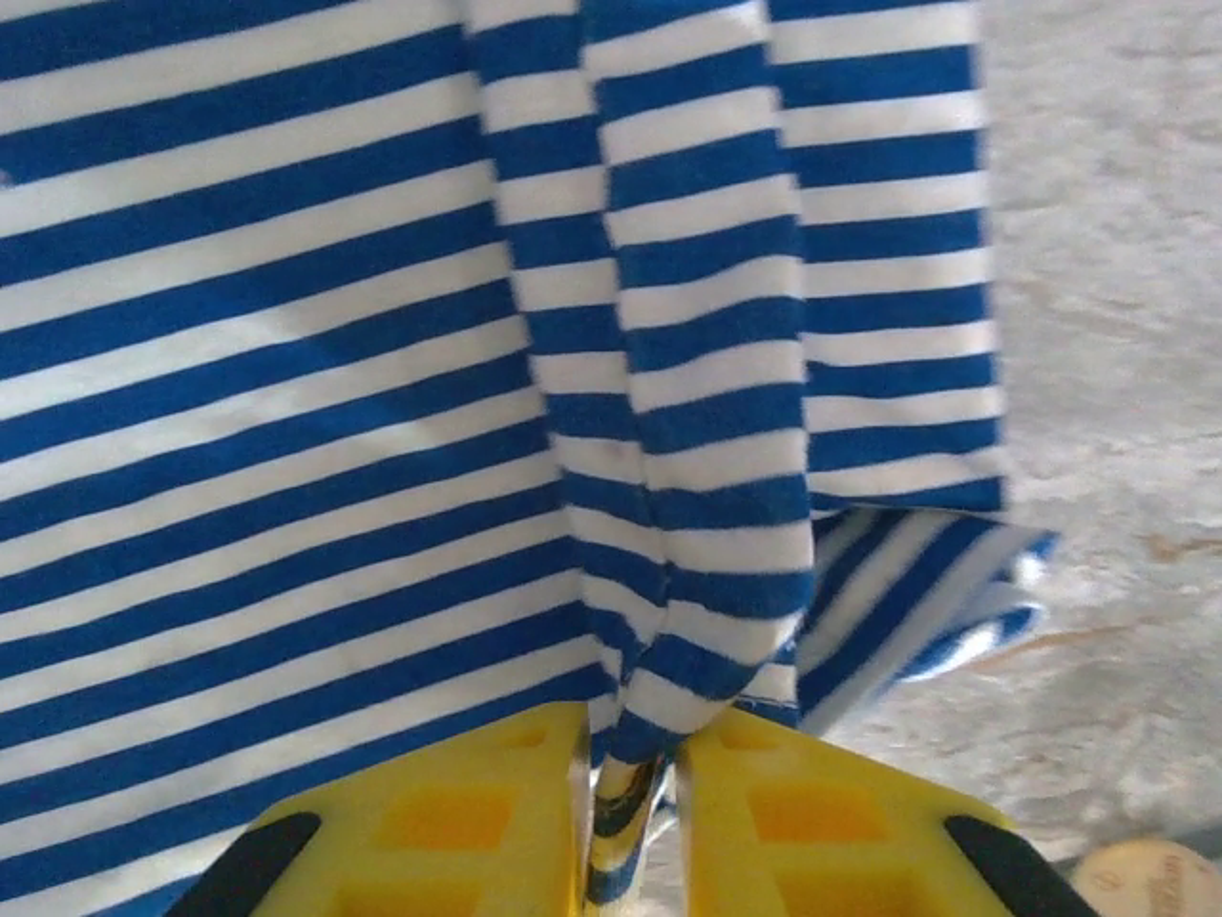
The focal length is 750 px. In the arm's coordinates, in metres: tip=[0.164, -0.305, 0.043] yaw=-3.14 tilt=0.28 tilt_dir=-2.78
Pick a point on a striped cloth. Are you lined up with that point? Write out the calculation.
Striped cloth: at (482, 362)
Spot straight below the gripper: (630, 741)
Offset right in the image ≈ -0.013 m
Offset up in the image ≈ 0.043 m
Image right, in the arm's axes = (cos(yaw), sin(yaw)) = (cos(-3.14), sin(-3.14)) = (-1.000, -0.002)
Image up, in the arm's axes = (-sin(yaw), cos(yaw)) = (0.002, -1.000)
Move = offset right × image right + offset up × image up = -0.013 × (-1.000, -0.002) + 0.043 × (0.002, -1.000) = (0.013, -0.043) m
Goal = tip + move = (0.164, -0.305) + (0.013, -0.043) = (0.177, -0.348) m
Length of the move = √(0.013² + (-0.043)²) = 0.045 m
Lined up (within 0.02 m)? 0.045 ≥ 0.02, so no
